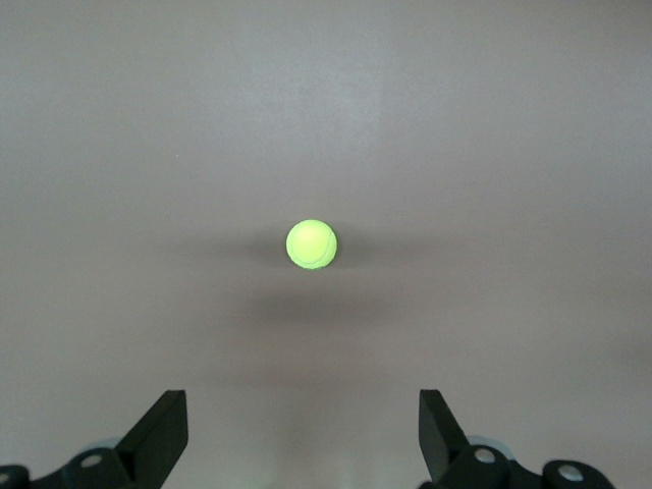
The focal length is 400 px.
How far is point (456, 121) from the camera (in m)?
0.469
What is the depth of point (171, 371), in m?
0.547
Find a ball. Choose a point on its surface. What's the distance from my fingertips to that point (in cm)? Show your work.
Where the fingertips would meet: pixel (304, 398), depth ≈ 16.4 cm
Ball: pixel (311, 243), depth ≈ 47.1 cm
Ahead = object depth - fingertip depth = 47.1 - 16.4 = 30.7 cm
Right of the fingertips ≈ -1.1 cm
Down from the fingertips ≈ -6.8 cm
Total distance = √(ahead² + right² + down²) = √(30.7² + (-1.1)² + (-6.8)²) = 31.5 cm
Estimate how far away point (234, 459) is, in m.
0.582
